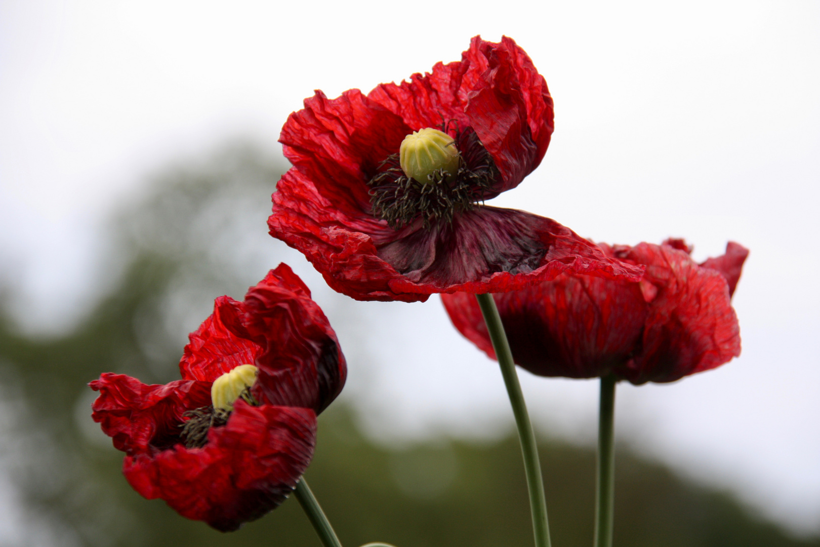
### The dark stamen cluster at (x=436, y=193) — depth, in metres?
roughly 0.295 m

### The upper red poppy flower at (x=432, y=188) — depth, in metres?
roughly 0.293 m

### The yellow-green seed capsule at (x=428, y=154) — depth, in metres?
roughly 0.288 m

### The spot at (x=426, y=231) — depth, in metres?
roughly 0.299 m

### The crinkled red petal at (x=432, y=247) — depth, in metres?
roughly 0.292 m

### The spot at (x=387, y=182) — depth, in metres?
roughly 0.312 m

